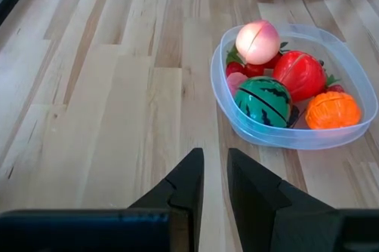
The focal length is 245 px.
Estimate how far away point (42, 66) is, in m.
0.320
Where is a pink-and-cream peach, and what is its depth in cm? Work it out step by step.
Position in the image: (257, 42)
Endpoints: (240, 54), (277, 30)
Apparent span = sqrt((277 - 240)**2 + (54 - 30)**2) = 44 px
Physical span ~ 5.2 cm
Distance = focal length * physical span / apparent span = 245 * 5.2 / 44 = 29.0 cm
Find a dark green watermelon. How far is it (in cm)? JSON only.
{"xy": [263, 103], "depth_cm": 23.7}
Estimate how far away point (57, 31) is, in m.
0.363
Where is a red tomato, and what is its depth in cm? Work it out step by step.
Position in the image: (299, 73)
Endpoints: (284, 54), (317, 93)
Apparent span = sqrt((317 - 284)**2 + (93 - 54)**2) = 51 px
Physical span ~ 5.7 cm
Distance = focal length * physical span / apparent span = 245 * 5.7 / 51 = 27.4 cm
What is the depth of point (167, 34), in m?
0.373
